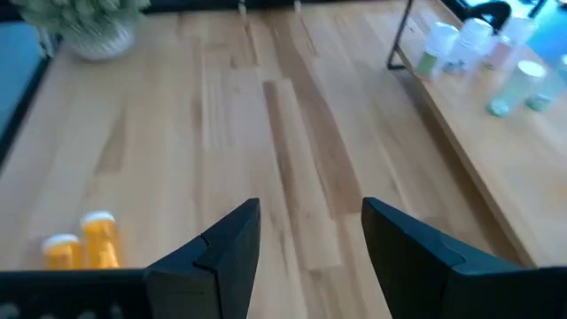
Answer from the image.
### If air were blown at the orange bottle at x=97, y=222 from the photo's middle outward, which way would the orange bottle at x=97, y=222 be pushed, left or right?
left

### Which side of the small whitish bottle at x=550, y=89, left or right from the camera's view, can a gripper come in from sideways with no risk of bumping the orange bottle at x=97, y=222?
right

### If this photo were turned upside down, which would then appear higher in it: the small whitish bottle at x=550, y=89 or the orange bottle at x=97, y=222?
the orange bottle

